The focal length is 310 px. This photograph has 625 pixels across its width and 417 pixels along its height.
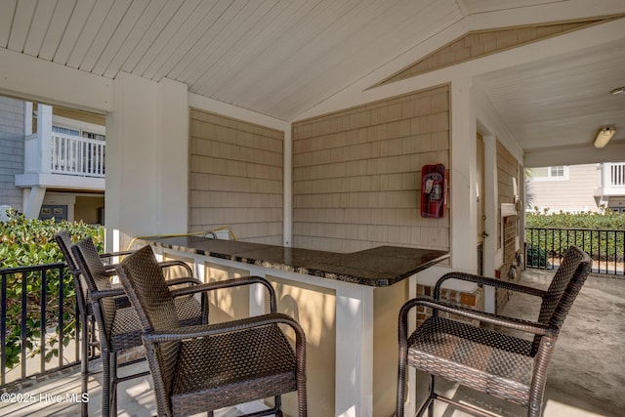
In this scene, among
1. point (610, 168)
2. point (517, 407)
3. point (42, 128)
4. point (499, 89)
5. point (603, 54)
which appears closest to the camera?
point (517, 407)

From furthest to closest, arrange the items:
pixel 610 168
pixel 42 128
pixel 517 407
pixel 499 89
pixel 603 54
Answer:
pixel 610 168 > pixel 42 128 > pixel 499 89 > pixel 603 54 > pixel 517 407

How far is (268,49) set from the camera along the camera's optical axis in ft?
10.3

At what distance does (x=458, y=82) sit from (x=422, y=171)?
3.22 feet

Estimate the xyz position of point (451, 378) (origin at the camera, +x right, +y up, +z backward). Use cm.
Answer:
(55, -68, -124)

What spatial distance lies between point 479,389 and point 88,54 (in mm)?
3557

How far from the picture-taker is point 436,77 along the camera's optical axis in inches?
136

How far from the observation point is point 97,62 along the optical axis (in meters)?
2.78

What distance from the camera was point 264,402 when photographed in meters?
1.88

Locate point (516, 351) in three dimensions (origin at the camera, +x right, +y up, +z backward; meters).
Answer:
(0.88, -0.62, -1.36)

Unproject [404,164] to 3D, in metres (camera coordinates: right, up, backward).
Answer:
(1.09, 0.52, -3.70)

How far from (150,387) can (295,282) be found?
1466mm

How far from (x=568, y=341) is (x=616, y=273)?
15.5 feet

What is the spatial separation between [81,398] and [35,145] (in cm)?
680

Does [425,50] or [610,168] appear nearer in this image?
[425,50]

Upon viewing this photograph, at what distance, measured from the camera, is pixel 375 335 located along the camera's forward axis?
4.91 ft

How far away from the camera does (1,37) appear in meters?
2.32

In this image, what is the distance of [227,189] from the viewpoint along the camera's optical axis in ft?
13.1

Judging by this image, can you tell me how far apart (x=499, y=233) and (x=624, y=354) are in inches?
72.1

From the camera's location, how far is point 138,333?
1540mm

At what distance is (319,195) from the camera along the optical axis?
452 cm

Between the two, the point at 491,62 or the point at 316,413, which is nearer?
the point at 316,413

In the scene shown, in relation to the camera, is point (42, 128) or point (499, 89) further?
point (42, 128)
